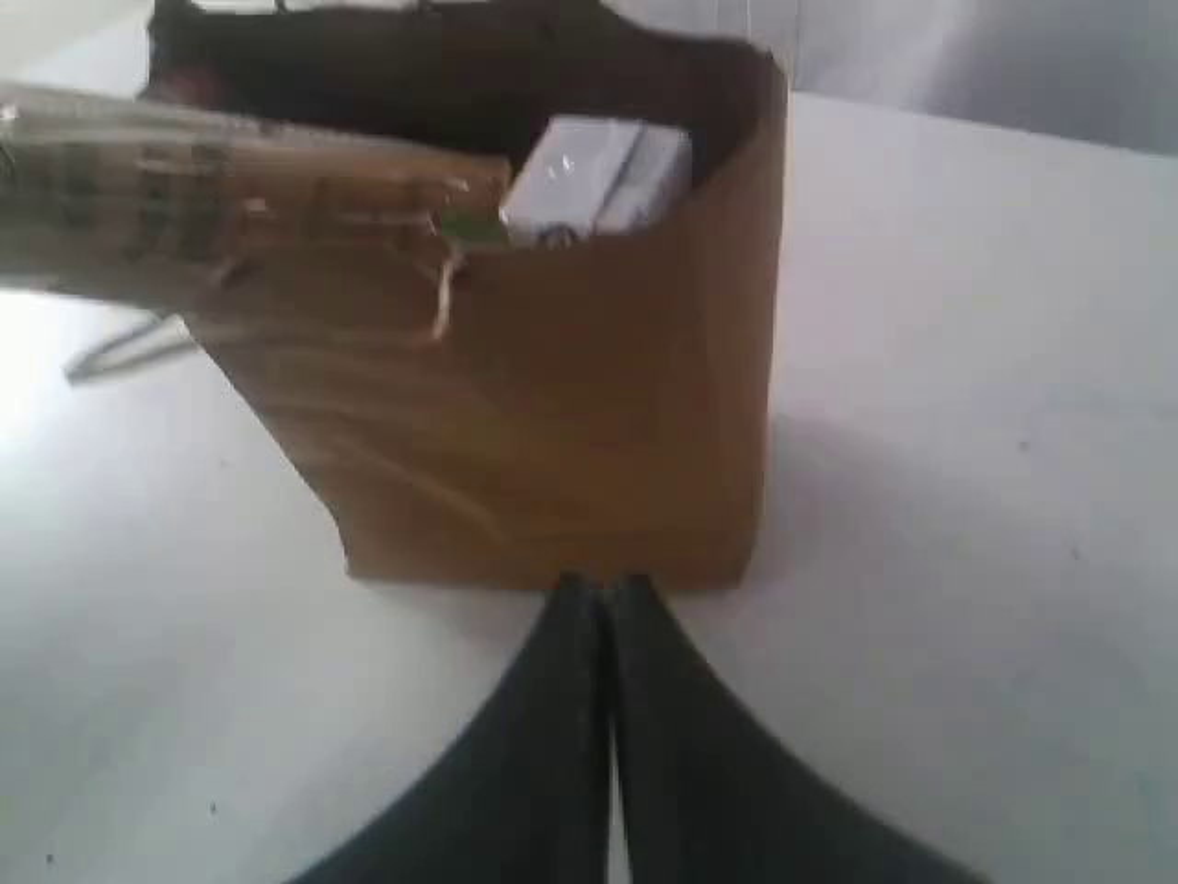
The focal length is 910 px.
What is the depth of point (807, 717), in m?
0.397
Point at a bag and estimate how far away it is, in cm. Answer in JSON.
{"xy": [575, 428], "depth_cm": 31.6}
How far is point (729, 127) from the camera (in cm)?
28.6
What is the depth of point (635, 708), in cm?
8.6
